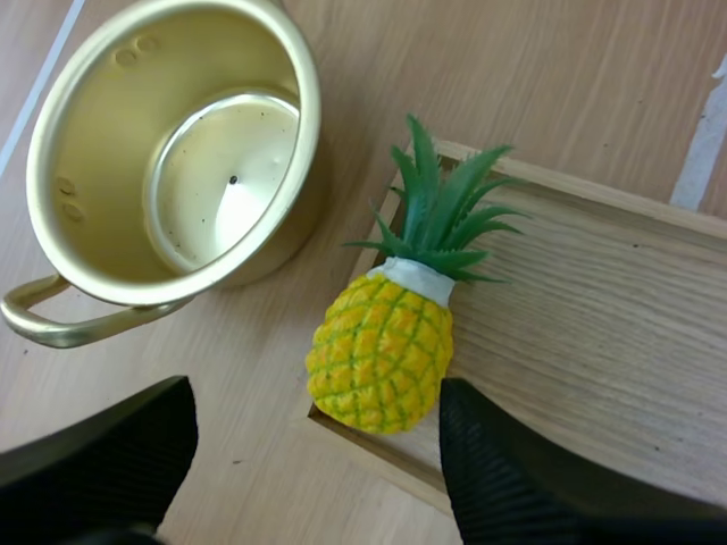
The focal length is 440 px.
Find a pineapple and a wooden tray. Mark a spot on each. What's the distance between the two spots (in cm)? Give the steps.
Pineapple: pixel (377, 362), depth ≈ 16.7 cm
Wooden tray: pixel (602, 346), depth ≈ 19.7 cm
Offset across the image ≈ 10.2 cm
Depth offset = 19.7 − 16.7 = 3.0 cm
Distance = √(offset across the image² + depth offset²) = √(10.2² + 3.0²) = 10.6 cm
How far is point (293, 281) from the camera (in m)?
0.256
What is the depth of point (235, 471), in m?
0.245
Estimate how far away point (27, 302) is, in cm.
19.8
